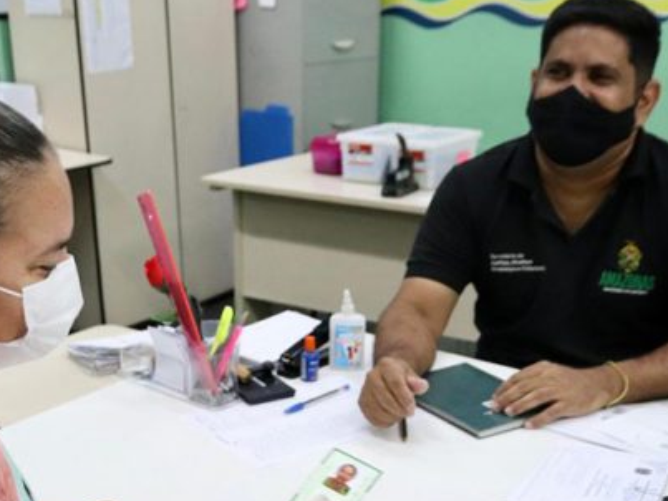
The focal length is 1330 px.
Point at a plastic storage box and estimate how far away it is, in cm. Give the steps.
Location: (418, 143)
Endpoints: (342, 153), (476, 146)
Apparent size = sqrt((476 - 342)^2 + (153 - 146)^2) = 134 px
Physical size: about 27.8 cm
Depth = focal length * physical size / apparent size = 1330 * 27.8 / 134 = 275.9 cm
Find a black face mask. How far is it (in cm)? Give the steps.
Location: (577, 126)
Endpoints: (529, 121), (634, 130)
Apparent size = sqrt((634 - 529)^2 + (130 - 121)^2) = 105 px
Physical size: about 13.6 cm
Depth = focal length * physical size / apparent size = 1330 * 13.6 / 105 = 172.3 cm
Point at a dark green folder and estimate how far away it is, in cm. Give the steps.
Location: (466, 400)
Endpoints: (425, 377), (519, 425)
Apparent size = sqrt((519 - 425)^2 + (425 - 377)^2) = 106 px
Physical size: about 12.9 cm
Depth = focal length * physical size / apparent size = 1330 * 12.9 / 106 = 161.9 cm
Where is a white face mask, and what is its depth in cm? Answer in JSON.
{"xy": [38, 317], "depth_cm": 117.0}
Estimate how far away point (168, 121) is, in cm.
342.6
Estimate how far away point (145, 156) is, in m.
3.386
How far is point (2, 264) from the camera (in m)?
1.127
